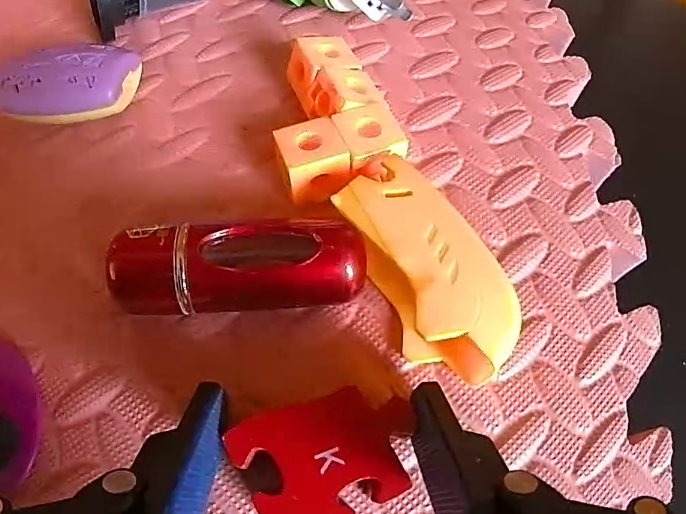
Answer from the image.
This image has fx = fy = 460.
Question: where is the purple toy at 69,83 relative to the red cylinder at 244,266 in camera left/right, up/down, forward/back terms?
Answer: 0.076 m to the left, 0.071 m up and 0.031 m forward

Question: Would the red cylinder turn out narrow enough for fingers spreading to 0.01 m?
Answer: No

